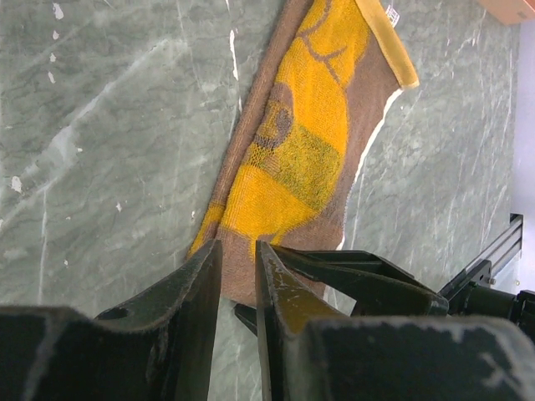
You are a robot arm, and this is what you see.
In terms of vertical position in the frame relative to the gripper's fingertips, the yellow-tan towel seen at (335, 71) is further up.
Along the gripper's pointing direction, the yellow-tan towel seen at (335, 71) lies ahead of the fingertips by 15.7 cm.
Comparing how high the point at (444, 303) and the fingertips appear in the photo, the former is lower.
